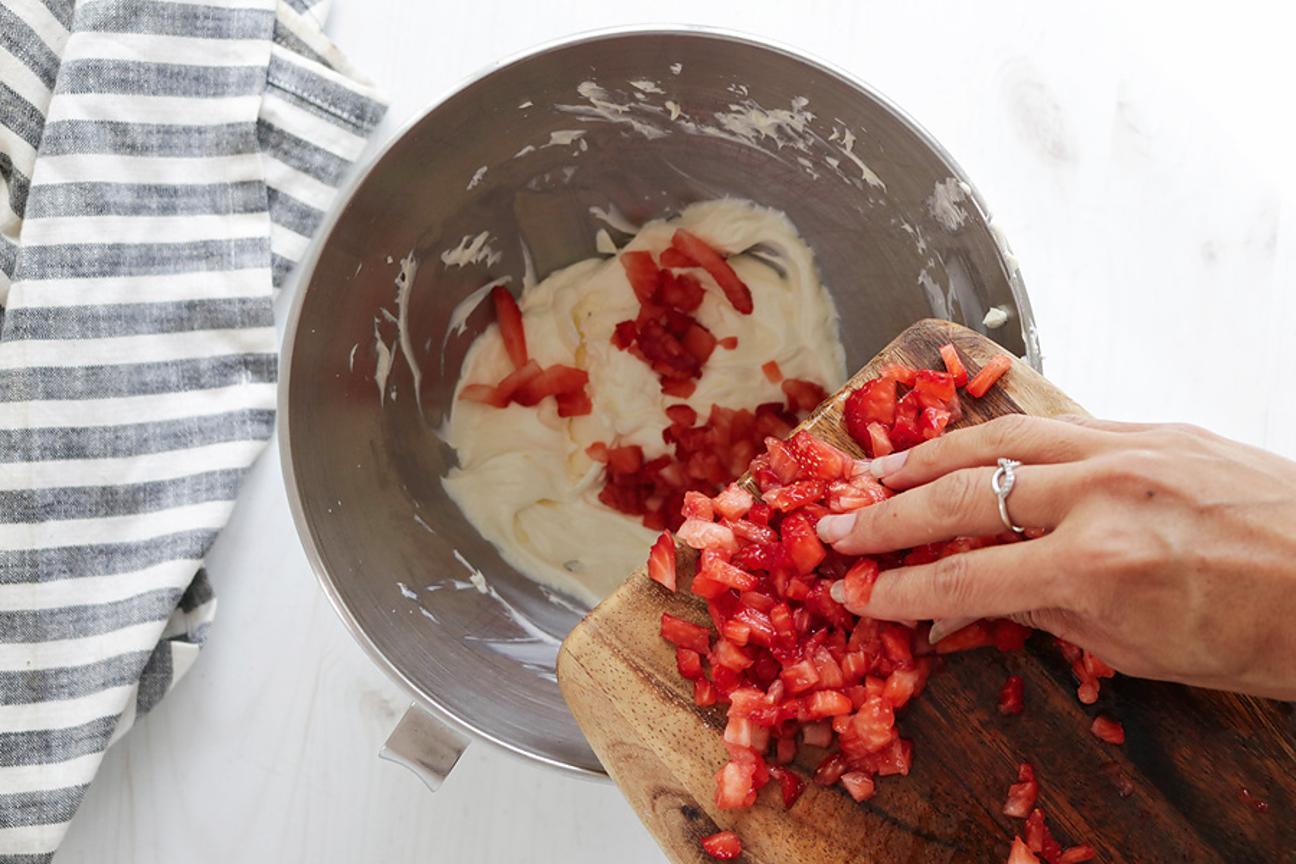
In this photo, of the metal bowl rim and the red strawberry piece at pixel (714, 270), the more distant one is the red strawberry piece.
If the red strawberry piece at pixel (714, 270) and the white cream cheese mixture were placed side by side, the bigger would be the white cream cheese mixture.
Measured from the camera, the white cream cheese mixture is 17.0 inches away.
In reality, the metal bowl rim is 7.9 inches wide.
